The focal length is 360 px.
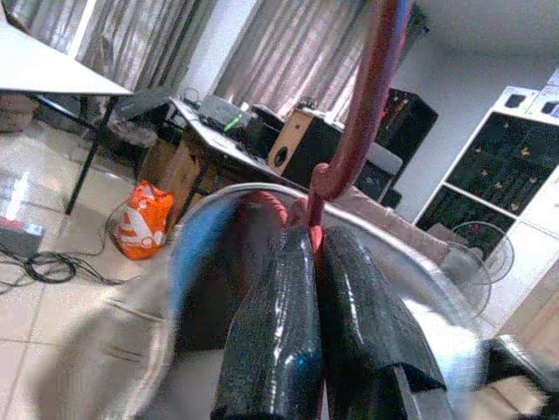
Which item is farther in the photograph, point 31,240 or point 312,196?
point 31,240

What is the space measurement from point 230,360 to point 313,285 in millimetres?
21

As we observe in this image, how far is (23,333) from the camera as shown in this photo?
1.05 meters

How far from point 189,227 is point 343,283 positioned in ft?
0.36

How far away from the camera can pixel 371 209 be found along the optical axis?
1089 mm

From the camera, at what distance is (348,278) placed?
7.1cm

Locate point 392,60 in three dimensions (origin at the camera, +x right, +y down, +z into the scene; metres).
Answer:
(0.022, -0.029, 0.070)

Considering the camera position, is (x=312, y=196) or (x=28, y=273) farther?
(x=28, y=273)

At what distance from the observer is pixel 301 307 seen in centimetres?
6.3

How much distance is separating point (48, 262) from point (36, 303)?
0.22 metres

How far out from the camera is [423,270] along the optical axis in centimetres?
20.6

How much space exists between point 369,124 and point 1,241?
154.4 cm

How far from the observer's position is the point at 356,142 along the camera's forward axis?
2.93 inches

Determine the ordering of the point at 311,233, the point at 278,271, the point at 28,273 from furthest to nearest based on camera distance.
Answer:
the point at 28,273, the point at 311,233, the point at 278,271

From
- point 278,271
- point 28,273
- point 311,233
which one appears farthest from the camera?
point 28,273

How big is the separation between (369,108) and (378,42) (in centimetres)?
1.2

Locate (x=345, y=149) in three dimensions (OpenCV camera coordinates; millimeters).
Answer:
(14, -13, 77)

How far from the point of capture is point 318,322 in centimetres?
6.4

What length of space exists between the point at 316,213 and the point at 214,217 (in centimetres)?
8.8

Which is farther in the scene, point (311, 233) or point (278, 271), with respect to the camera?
point (311, 233)

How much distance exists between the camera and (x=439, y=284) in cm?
19.9

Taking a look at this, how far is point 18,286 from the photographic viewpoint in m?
1.18

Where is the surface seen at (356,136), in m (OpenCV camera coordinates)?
(0.016, -0.015, 0.074)
